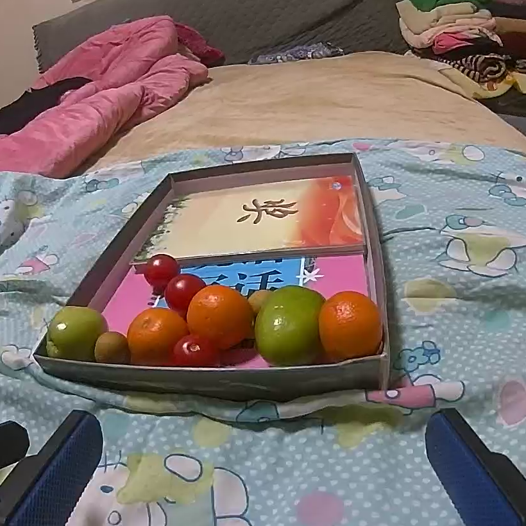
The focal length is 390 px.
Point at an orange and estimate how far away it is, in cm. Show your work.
Position in the image: (350, 324)
Opposite edges: (344, 291), (355, 358)
Size in the image = √((355 − 344)² + (358 − 291)²) = 68 px
Real size ≈ 3.4 cm
Depth = focal length × real size / size in the image = 390 × 3.4 / 68 = 19.5 cm
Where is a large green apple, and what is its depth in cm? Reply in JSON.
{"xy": [289, 326], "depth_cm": 21.1}
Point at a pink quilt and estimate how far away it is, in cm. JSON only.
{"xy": [117, 93], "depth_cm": 86.2}
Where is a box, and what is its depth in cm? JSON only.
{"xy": [220, 375], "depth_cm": 20.3}
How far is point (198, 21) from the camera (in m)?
1.66
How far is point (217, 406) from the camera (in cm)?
21.4
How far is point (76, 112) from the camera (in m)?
0.75
